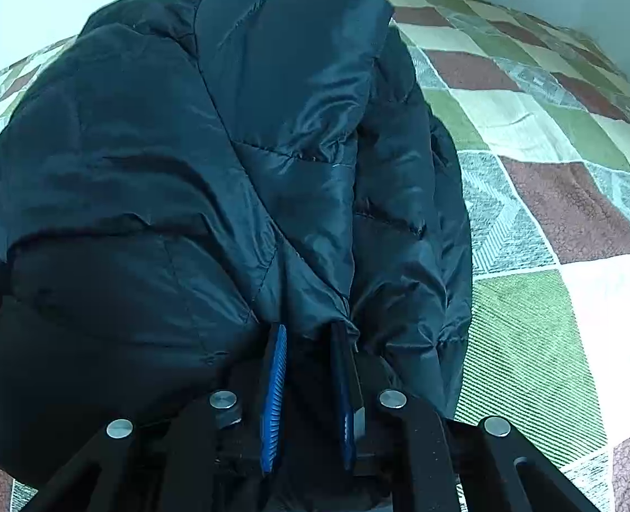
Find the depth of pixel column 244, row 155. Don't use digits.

one hundred twenty-four millimetres

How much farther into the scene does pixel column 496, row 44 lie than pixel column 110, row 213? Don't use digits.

two hundred eighty-four millimetres

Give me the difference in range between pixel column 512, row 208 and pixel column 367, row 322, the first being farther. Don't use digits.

seventy-eight millimetres

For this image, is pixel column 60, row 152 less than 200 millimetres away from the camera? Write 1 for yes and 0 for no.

1

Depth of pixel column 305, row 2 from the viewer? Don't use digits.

one hundred thirty-four millimetres

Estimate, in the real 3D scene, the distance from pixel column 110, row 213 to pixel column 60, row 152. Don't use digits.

forty-one millimetres

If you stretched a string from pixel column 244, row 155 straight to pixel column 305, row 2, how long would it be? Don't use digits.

ninety millimetres

